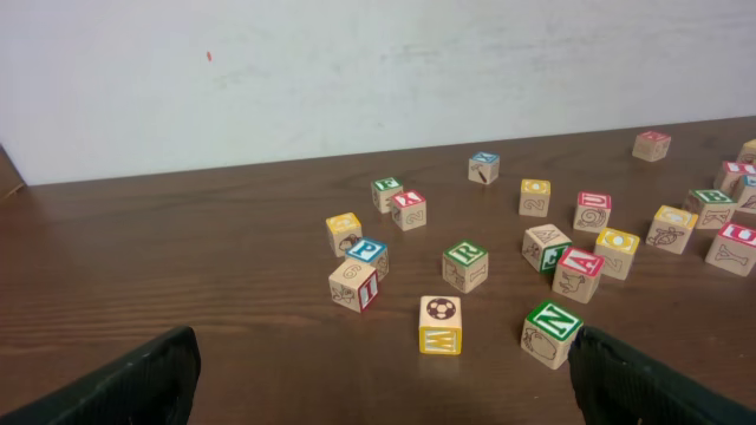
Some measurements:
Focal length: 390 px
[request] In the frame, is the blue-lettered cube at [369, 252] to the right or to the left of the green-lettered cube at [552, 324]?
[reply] left
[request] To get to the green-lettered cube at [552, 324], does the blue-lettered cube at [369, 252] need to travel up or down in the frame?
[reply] down
